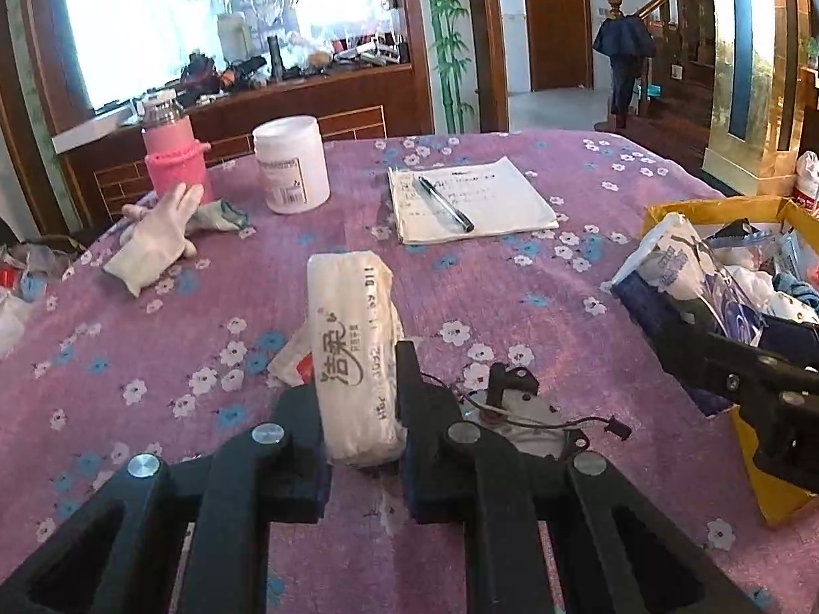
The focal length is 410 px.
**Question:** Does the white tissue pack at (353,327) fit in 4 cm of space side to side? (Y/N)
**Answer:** Y

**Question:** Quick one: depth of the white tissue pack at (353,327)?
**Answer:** It's roughly 3.4 in from the lens.

